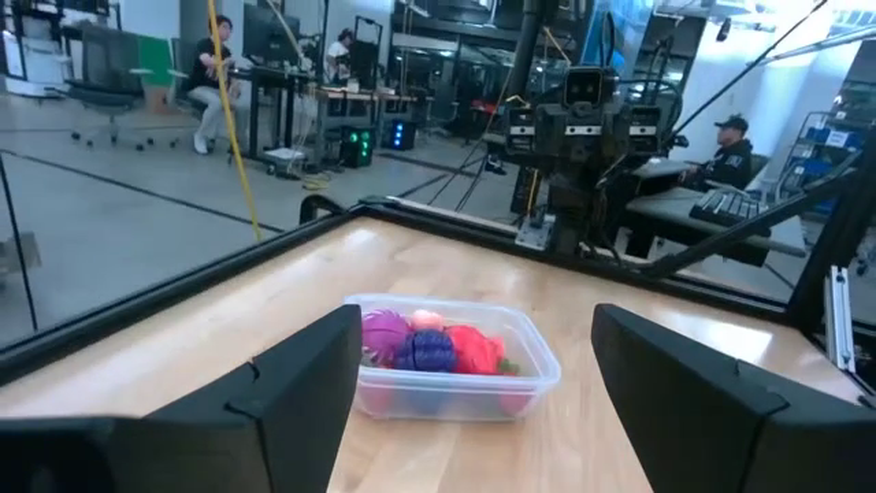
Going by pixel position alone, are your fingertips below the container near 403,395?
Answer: no
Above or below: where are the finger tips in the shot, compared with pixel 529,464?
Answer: above
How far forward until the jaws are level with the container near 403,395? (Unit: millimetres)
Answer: 173mm
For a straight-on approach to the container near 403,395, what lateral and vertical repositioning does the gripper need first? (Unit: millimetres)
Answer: left 39mm, down 156mm
